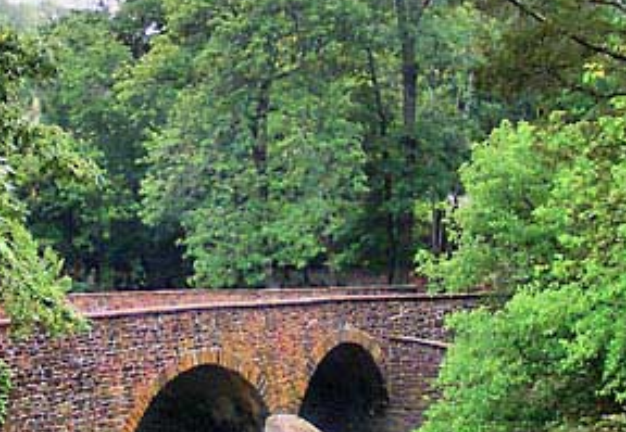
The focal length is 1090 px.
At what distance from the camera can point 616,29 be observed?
468 inches

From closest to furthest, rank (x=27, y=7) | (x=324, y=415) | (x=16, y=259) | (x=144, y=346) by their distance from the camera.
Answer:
(x=16, y=259)
(x=144, y=346)
(x=324, y=415)
(x=27, y=7)

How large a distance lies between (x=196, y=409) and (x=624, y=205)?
13749mm

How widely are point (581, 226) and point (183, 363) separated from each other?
8.57 meters

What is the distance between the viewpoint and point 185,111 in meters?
31.0

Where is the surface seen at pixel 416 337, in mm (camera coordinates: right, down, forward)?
(2372, 2822, 25392)

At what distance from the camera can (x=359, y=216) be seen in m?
32.4

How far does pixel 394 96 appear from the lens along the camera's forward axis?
34.3 m

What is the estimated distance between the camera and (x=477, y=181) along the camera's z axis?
17.7 m

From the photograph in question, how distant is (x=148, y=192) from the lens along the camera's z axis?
31.2 metres

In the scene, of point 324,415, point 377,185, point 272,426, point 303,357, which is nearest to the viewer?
point 272,426

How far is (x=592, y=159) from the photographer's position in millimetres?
11118

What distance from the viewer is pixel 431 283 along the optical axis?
2103 centimetres

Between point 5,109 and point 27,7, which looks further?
point 27,7

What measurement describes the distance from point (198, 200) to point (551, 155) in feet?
63.4

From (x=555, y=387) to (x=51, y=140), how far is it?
25.5ft

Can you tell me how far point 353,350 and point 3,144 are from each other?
15.5 metres

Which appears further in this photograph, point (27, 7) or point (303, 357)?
point (27, 7)

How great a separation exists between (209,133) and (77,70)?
7261 mm

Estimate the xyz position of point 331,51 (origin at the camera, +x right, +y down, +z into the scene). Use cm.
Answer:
(48, -458, 3086)

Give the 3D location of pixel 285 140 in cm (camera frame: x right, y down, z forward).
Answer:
(-78, -211, 3070)

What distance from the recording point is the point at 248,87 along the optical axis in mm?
30639

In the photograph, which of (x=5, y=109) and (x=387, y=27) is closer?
(x=5, y=109)
